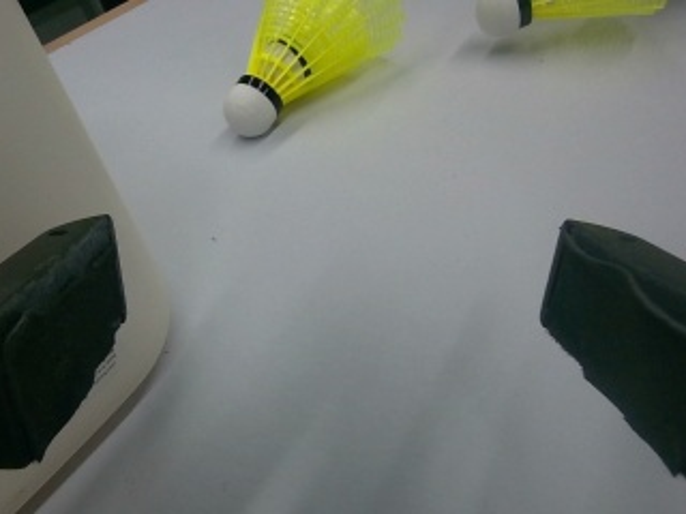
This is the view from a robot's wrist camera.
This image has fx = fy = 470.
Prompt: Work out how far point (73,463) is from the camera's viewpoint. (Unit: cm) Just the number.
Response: 13.1

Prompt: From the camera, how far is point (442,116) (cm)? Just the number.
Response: 23.3

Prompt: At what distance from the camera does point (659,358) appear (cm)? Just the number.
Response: 7.2

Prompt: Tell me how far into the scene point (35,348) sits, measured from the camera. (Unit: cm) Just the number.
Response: 6.3

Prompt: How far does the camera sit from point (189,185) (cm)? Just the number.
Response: 22.0

